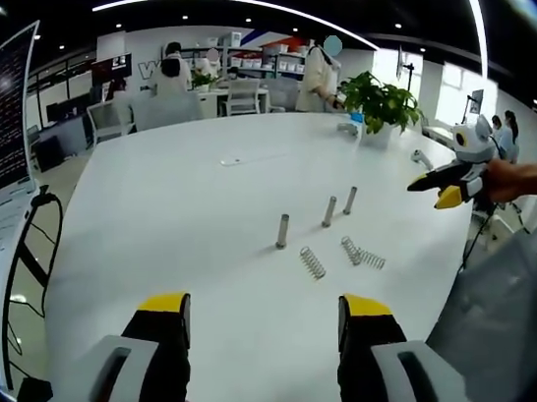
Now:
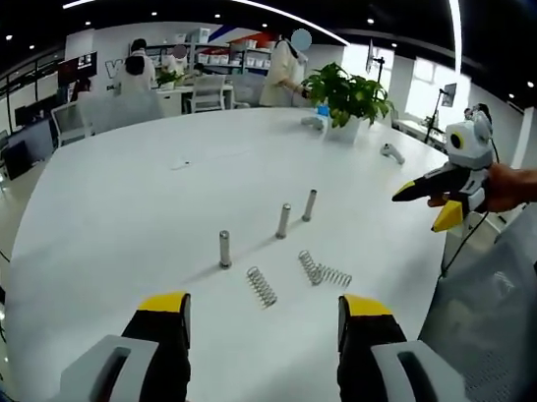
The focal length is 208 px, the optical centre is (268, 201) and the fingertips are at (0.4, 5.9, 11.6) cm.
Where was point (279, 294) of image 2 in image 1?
[326, 270]
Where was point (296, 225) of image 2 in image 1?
[338, 217]
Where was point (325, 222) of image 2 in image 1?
[364, 216]
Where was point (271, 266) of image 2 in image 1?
[320, 248]
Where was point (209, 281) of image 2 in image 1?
[265, 259]
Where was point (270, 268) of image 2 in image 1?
[319, 249]
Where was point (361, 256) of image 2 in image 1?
[395, 243]
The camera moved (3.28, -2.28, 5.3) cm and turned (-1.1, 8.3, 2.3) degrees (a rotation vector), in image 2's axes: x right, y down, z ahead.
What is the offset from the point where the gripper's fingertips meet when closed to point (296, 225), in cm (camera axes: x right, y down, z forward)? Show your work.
Same point in image 1: (338, 217)
Lens distortion: small
Corrected for the turn = (338, 217) rotated by (1.1, -8.3, -2.3) degrees = (306, 210)
Parallax in y = 210 - 225 = -15 px
Pixels from centre = 210 - 201 = 9 px
Depth = (focal length * move down - pixels from centre * move ahead) / parallax = (208 * (-2.28) - 9 * 5.3) / (-15) = (-474.24 - 47.7) / (-15) = -521.94 / (-15) = 34.8 cm
Right of the camera = (x - centre x) * depth / focal length = (296 - 268) * 34.8 / 208 = 4.7 cm
Down from the camera = (y - centre y) * depth / focal length = (225 - 201) * 34.8 / 208 = 4.0 cm
From the fingertips = (right, down, depth) - fingertips = (4.7, 4.0, 34.8) - (0.4, 5.9, 11.6) = (4.3, -1.9, 23.2) cm
Would the fingertips close on that exact spot? no
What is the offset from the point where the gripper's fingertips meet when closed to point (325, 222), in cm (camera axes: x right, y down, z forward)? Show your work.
Same point in image 1: (364, 216)
Lens distortion: small
Corrected for the turn = (364, 216) rotated by (1.1, -8.3, -2.3) degrees = (330, 208)
Parallax in y = 208 - 222 = -14 px
Pixels from centre = 208 - 201 = 7 px
Depth = (focal length * move down - pixels from centre * move ahead) / parallax = (208 * (-2.28) - 7 * 5.3) / (-14) = (-474.24 - 37.1) / (-14) = -511.34 / (-14) = 36.5 cm
Right of the camera ≈ 10.3 cm
Down from the camera ≈ 3.8 cm
From the fingertips = (right, down, depth) - fingertips = (10.3, 3.8, 36.5) - (0.4, 5.9, 11.6) = (9.9, -2.1, 24.9) cm
Would the fingertips close on that exact spot? no
